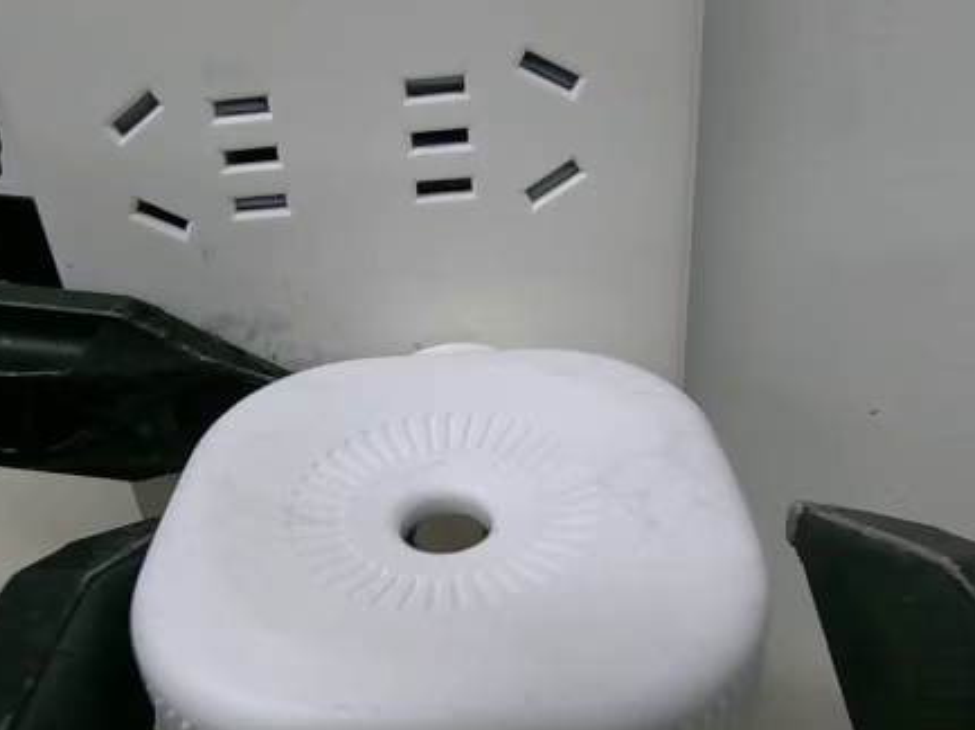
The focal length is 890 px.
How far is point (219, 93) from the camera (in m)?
0.110
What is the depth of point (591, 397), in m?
0.094
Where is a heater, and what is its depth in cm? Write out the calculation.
Position in the image: (449, 629)
Edges: (140, 666), (762, 666)
Size in the image = 762 − 140 = 622 px
True size ≈ 5.2 cm
Distance from the camera = focal length × true size / size in the image = 890 × 5.2 / 622 = 7.4 cm
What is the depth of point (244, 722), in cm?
6.8
